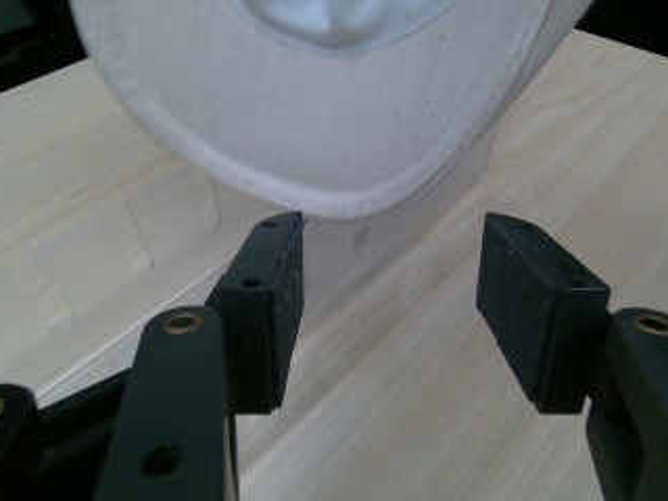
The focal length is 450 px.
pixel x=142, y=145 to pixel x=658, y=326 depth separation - 26 cm
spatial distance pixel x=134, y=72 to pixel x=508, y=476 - 20 cm
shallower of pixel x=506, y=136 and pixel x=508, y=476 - pixel x=508, y=476
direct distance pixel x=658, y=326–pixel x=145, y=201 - 19 cm
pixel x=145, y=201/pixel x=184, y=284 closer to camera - pixel x=145, y=201
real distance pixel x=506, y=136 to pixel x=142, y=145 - 26 cm
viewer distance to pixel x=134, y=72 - 14 cm
